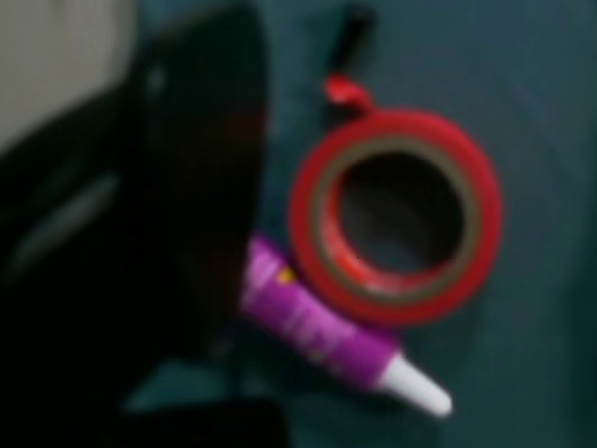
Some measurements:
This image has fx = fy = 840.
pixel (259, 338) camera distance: 220 millimeters
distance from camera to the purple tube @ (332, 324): 200 millimeters
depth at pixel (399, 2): 194 millimeters
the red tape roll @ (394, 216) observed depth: 203 millimeters
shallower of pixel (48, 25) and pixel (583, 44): pixel (583, 44)
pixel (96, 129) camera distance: 82 millimeters
